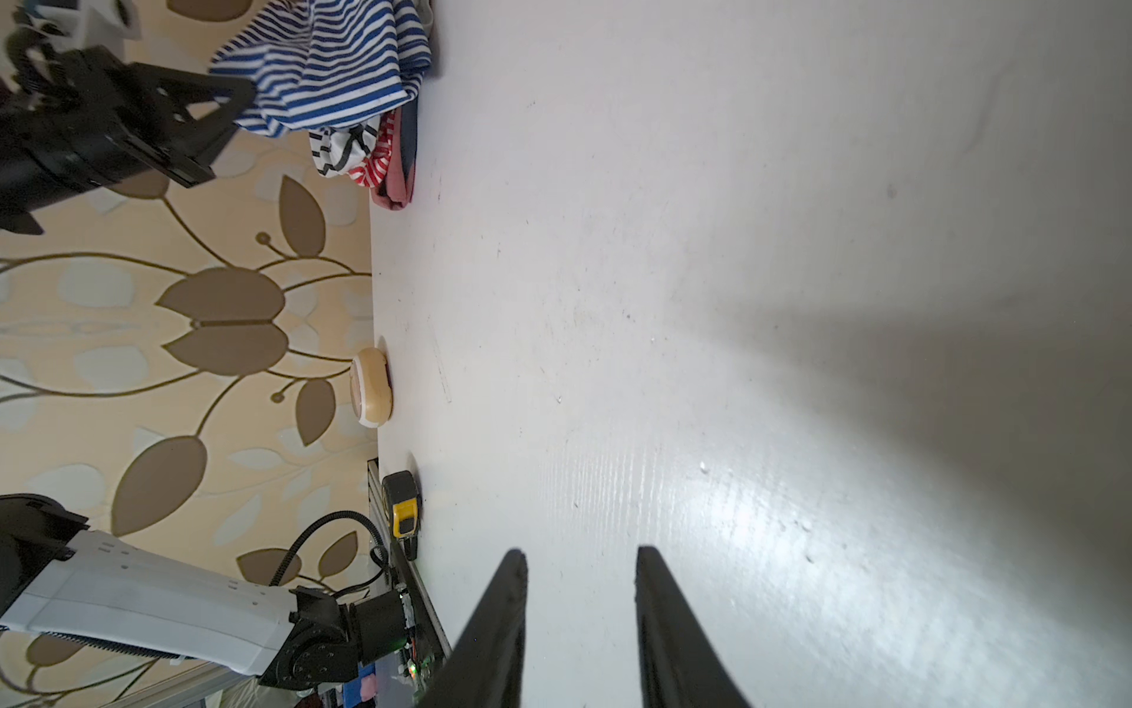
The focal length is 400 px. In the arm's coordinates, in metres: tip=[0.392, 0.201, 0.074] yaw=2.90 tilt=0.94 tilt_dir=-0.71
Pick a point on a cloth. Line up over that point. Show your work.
Cloth: pixel (336, 60)
Where the gripper would land: (724, 495)
Offset right in the image ≈ -0.331 m
Offset up in the image ≈ 0.254 m
Image right, in the arm's axes = (cos(yaw), sin(yaw)) = (cos(2.90), sin(2.90)) = (-0.971, 0.239)
Image up, in the arm's axes = (-sin(yaw), cos(yaw)) = (-0.239, -0.971)
Move = offset right * image right + offset up * image up = -0.331 * (-0.971, 0.239) + 0.254 * (-0.239, -0.971) = (0.261, -0.326) m
Goal = tip + move = (0.392, 0.201) + (0.261, -0.326) = (0.653, -0.125) m
Length of the move = sqrt(0.261^2 + (-0.326)^2) = 0.418 m
Lined up already (within 0.02 m)? 0.418 >= 0.02, so no
